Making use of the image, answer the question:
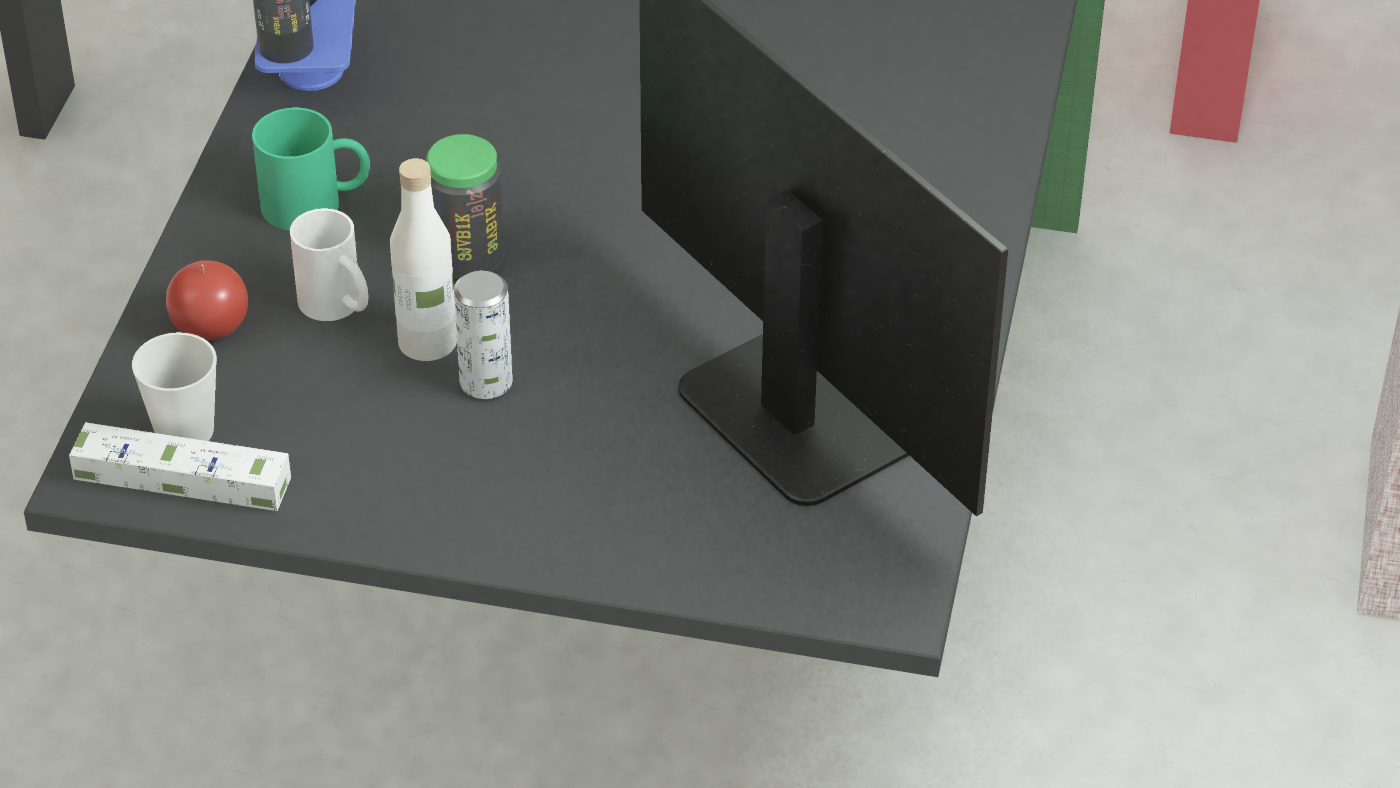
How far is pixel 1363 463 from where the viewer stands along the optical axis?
4257mm

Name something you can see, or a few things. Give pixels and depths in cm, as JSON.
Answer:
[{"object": "cup", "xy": [178, 384], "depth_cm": 319.7}, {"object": "bottle", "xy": [422, 270], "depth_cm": 318.8}]

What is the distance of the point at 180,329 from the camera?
3268 mm

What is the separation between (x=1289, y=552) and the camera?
13.588 feet

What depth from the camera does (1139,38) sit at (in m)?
4.90

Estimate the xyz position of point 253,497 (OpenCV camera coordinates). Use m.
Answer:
(-0.432, 0.100, 3.115)

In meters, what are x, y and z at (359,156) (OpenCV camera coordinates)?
(-0.360, -0.251, 3.400)

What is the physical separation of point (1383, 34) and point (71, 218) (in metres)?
1.99

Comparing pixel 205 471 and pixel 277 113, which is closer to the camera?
pixel 205 471

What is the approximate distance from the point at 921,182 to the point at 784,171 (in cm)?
22.5

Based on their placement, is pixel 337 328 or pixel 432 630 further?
pixel 432 630

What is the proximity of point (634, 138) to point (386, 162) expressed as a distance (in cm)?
27.2

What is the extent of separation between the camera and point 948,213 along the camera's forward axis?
2822mm

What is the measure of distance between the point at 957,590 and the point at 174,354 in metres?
1.28

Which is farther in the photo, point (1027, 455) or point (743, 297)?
point (1027, 455)

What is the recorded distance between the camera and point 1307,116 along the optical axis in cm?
477.1

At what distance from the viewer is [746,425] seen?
3197 mm

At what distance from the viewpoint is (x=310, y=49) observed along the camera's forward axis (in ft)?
11.51
